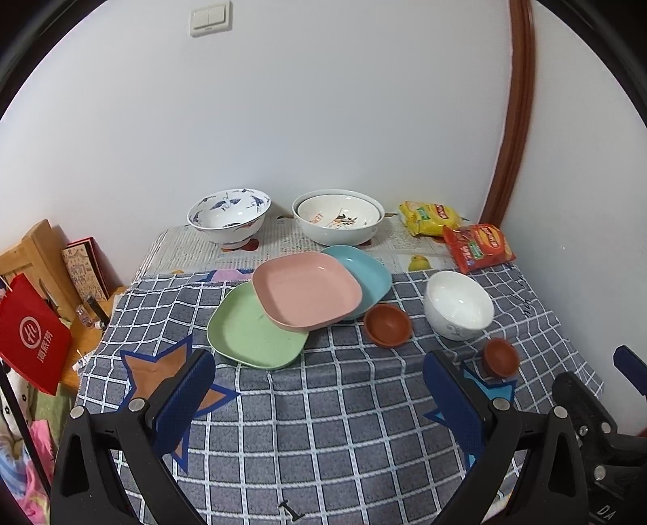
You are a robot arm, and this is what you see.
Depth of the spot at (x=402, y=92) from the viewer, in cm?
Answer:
44.0 centimetres
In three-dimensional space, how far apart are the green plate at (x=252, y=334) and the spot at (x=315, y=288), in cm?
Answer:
11.8 centimetres
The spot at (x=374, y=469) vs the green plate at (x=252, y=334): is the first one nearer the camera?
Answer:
yes
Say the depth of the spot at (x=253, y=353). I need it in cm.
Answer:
32.9 centimetres
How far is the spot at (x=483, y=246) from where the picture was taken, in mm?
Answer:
466 millimetres
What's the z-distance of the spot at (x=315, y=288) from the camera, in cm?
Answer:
38.0 centimetres
